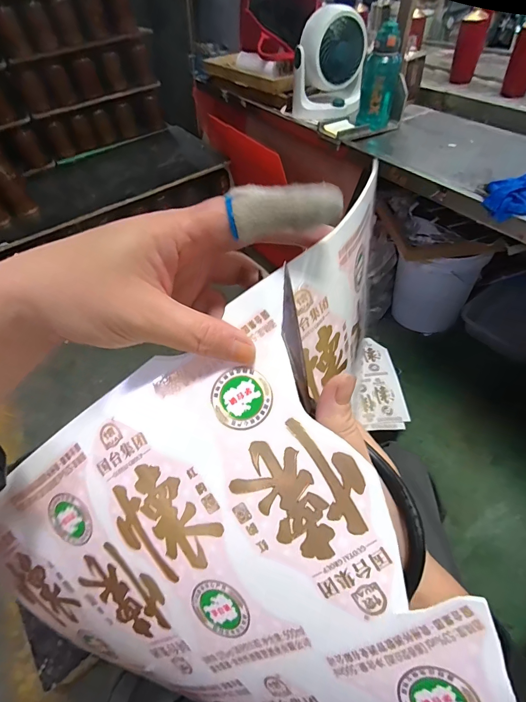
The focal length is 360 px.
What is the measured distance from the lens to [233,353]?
0.630 feet

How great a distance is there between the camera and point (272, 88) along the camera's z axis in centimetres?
130.6

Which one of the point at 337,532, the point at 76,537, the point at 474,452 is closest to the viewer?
the point at 337,532

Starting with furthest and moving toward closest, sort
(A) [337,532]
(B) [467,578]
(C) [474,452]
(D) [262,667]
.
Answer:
1. (C) [474,452]
2. (B) [467,578]
3. (D) [262,667]
4. (A) [337,532]

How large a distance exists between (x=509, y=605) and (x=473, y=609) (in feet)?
3.328

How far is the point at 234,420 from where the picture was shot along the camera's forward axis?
7.59 inches

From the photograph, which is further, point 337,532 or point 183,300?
point 183,300

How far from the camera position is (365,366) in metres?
1.227

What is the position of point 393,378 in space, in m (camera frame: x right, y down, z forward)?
(0.430, 0.091, 1.185)

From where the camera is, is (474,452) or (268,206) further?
(474,452)

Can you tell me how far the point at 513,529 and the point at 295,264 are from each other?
109.3 centimetres

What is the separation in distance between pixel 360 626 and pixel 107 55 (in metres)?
2.101

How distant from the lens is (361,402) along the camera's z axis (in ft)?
3.772

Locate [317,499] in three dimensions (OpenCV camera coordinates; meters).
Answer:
(0.027, 0.073, 0.178)

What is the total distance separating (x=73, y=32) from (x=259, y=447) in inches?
78.41

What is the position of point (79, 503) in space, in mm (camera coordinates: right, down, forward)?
(-112, 93, 220)

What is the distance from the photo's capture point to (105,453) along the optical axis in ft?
0.692

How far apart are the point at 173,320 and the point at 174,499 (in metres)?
0.099

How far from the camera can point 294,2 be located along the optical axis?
126.2cm

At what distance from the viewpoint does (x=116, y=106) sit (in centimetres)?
169.5

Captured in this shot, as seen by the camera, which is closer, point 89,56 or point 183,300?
point 183,300

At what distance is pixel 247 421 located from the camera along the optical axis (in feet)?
0.628

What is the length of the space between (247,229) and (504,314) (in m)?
1.532
